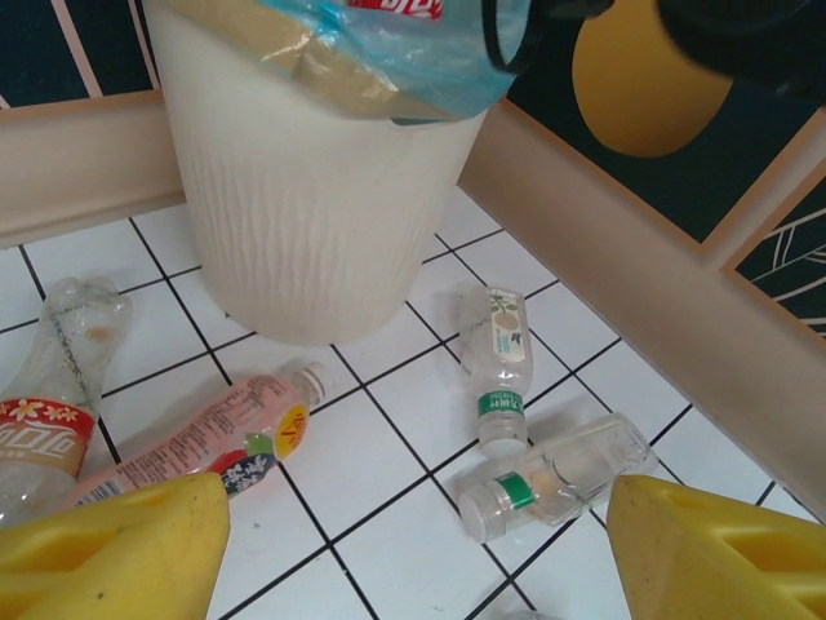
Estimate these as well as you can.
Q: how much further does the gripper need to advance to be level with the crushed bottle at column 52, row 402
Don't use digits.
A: Twenty-one centimetres.
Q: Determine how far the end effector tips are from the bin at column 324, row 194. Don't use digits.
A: Twenty-nine centimetres.
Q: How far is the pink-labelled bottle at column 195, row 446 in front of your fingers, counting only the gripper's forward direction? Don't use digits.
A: Twenty centimetres.
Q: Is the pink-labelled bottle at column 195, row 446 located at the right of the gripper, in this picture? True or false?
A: False.
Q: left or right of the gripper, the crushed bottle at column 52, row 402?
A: Left.
